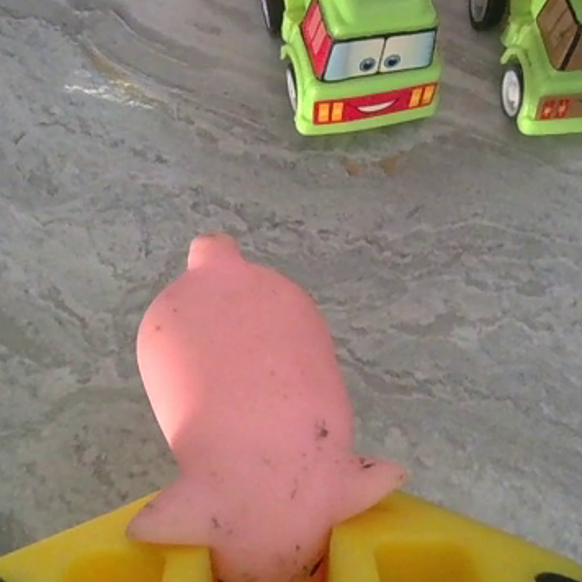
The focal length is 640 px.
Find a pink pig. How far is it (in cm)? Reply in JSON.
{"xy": [237, 363], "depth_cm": 7.9}
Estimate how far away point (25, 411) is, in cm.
12.1
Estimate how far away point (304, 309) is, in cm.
8.5
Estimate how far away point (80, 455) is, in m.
0.117
